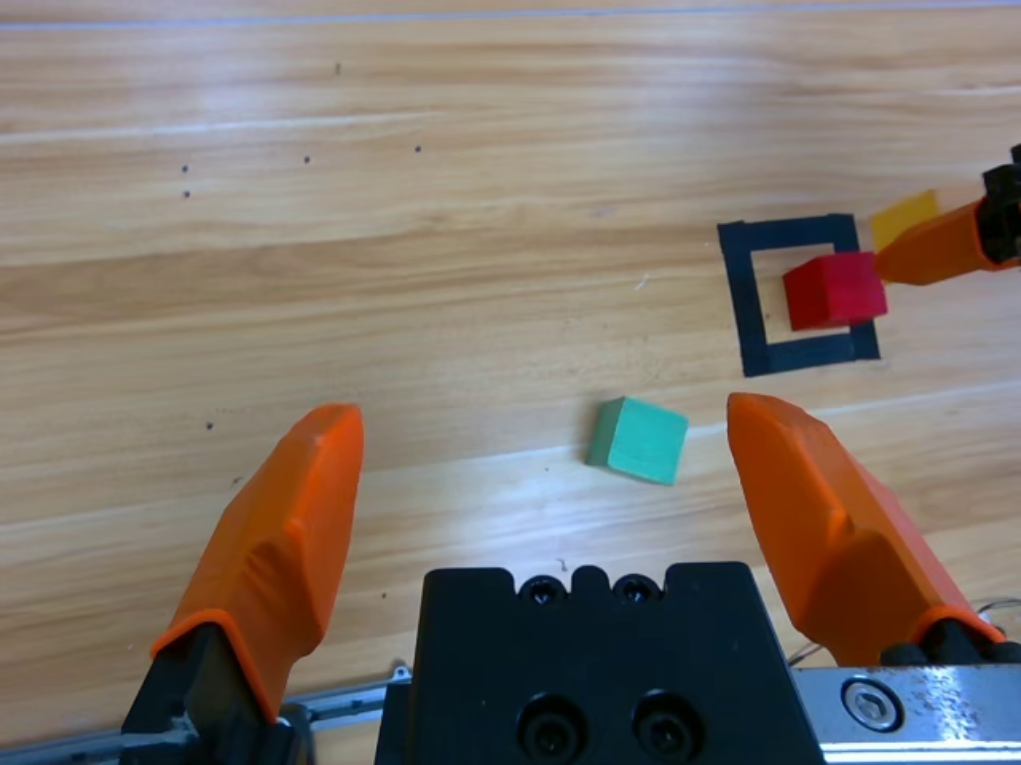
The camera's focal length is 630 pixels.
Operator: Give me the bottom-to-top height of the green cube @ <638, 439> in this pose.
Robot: About 0.041 m
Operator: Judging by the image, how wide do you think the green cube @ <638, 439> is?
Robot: About 0.049 m
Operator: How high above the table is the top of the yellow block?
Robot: About 0.111 m
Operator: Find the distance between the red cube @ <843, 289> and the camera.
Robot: About 0.375 m
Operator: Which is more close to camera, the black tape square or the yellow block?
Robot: The yellow block
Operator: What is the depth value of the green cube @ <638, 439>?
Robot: About 0.345 m
